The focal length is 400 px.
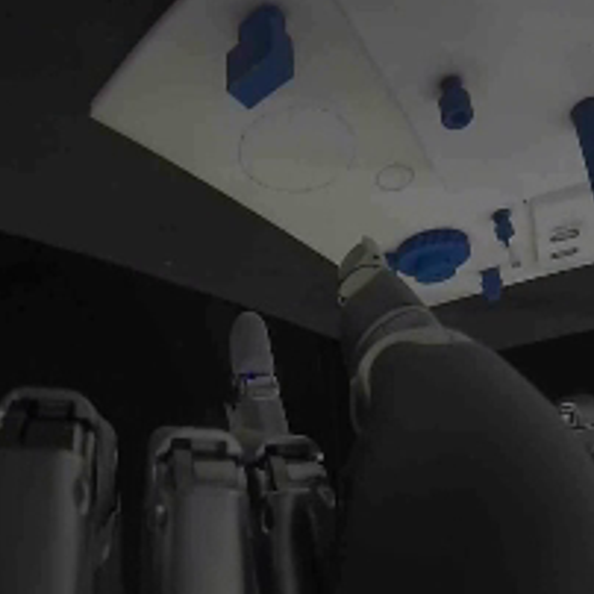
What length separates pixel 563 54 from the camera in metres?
0.128

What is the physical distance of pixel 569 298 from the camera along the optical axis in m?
0.455

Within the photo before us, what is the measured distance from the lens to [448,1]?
11.7 cm

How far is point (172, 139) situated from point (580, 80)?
0.620 ft

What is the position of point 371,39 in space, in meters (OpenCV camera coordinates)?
(0.025, -0.075, 0.133)

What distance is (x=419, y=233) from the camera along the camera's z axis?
0.290 m

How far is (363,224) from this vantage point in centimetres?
27.8

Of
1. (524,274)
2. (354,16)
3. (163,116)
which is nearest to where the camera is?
(354,16)

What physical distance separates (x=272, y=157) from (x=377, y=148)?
5.6 centimetres

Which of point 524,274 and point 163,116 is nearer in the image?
point 163,116

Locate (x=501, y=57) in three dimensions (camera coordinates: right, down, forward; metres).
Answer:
(0.076, -0.079, 0.135)

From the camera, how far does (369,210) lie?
10.30 inches

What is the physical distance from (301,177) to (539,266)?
27.1 centimetres

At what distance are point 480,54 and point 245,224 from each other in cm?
18.0

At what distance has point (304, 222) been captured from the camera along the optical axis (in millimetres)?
271

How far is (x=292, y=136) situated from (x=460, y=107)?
0.281ft

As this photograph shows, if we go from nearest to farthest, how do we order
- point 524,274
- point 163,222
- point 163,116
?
point 163,116, point 163,222, point 524,274

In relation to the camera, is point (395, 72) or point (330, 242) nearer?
point (395, 72)

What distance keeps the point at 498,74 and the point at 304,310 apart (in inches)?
12.68

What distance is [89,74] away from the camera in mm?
156

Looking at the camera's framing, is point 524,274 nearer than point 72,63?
No

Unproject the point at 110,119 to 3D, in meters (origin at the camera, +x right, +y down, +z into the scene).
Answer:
(-0.088, -0.070, 0.173)

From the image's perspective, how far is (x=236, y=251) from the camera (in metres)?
0.311
